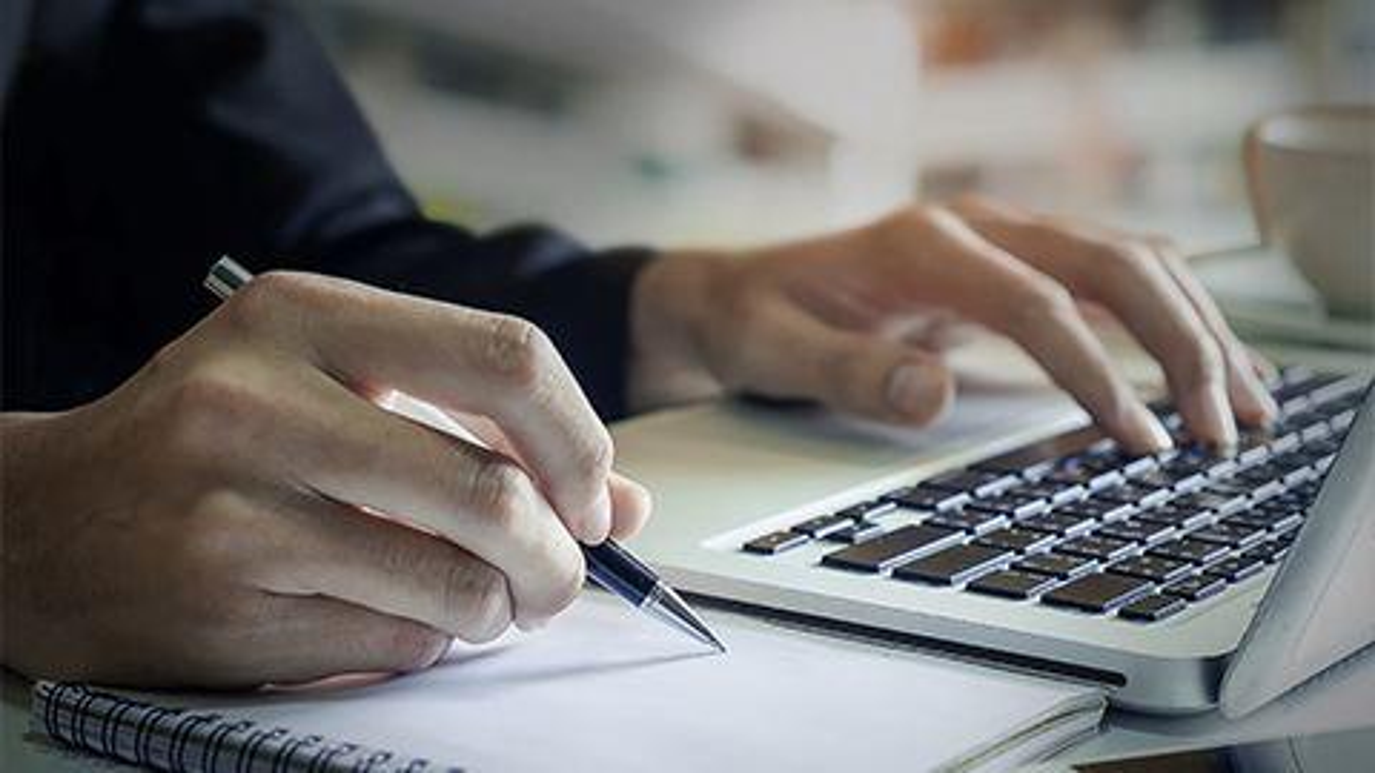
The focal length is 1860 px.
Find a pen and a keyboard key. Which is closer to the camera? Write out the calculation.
Pen: at (597, 553), depth ≈ 37.2 cm
Keyboard key: at (892, 548), depth ≈ 40.9 cm
Compare the depths: 37.2 < 40.9
Answer: pen
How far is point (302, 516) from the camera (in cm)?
34.5
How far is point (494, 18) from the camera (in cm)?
59.9
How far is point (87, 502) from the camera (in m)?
0.36
